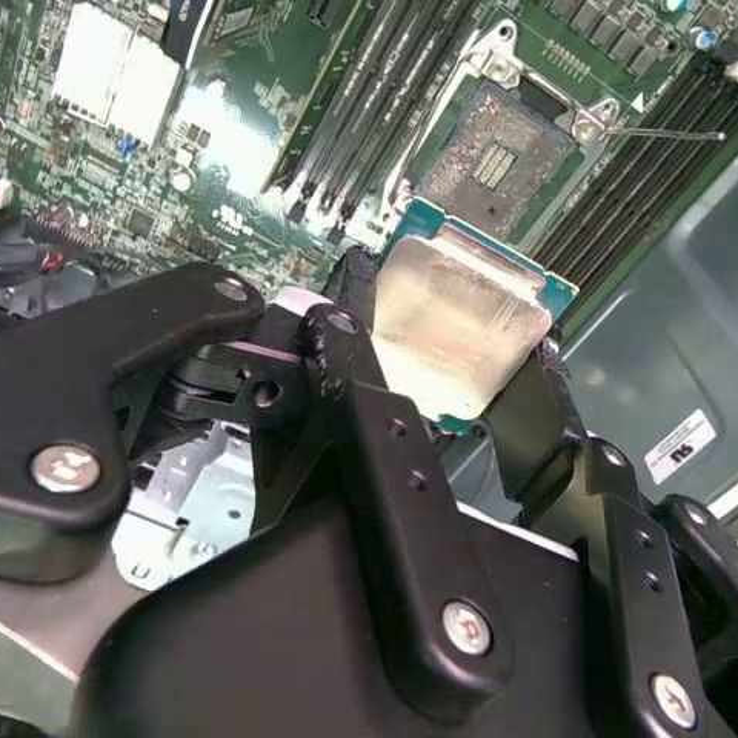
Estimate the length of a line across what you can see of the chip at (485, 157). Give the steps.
Physical span ≈ 4.9 cm
Opposite edges: (450, 135), (538, 191)
Apparent span = sqrt((538 - 450)^2 + (191 - 135)^2) = 104 px
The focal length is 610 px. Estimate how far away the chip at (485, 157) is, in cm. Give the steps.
Depth = focal length * physical span / apparent span = 610 * 4.9 / 104 = 28.7 cm
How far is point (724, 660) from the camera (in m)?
0.093
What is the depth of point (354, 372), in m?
0.100
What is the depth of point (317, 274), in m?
0.313
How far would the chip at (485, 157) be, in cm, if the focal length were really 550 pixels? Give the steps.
Depth = focal length * physical span / apparent span = 550 * 4.9 / 104 = 25.9 cm
